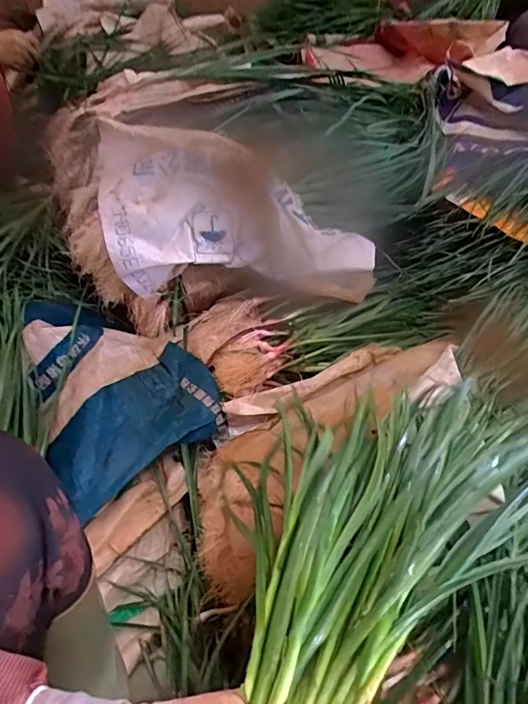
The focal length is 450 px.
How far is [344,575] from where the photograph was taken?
309mm

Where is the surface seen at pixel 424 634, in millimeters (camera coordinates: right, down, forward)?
(152, 267, 429)

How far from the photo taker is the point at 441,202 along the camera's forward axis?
0.812m

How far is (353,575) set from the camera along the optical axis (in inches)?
12.29

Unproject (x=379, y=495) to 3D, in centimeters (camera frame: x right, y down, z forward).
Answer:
(9.2, 11.5, 36.2)

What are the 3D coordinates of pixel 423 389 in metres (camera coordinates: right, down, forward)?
(0.190, 0.045, 0.538)

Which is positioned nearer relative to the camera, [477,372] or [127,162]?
[477,372]

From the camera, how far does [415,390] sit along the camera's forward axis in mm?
543

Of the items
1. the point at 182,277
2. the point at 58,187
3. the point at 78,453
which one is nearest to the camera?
the point at 78,453

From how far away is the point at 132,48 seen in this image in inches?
50.04

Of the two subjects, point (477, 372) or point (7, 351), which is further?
point (7, 351)

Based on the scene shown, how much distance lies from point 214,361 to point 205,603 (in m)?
0.359

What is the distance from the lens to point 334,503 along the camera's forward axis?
1.150 ft

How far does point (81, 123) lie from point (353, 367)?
3.278ft

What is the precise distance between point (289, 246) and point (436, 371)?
0.302m

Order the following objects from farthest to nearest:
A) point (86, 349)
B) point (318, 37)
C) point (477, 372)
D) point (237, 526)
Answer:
point (318, 37) → point (86, 349) → point (477, 372) → point (237, 526)

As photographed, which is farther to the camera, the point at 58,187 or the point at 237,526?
the point at 58,187

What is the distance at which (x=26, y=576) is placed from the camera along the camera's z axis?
1.036 ft

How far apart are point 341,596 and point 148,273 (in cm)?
59.1

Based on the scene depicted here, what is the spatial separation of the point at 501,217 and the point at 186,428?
621 millimetres

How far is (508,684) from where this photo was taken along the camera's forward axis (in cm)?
35.8

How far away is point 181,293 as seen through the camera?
887mm

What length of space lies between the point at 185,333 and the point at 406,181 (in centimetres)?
48.6
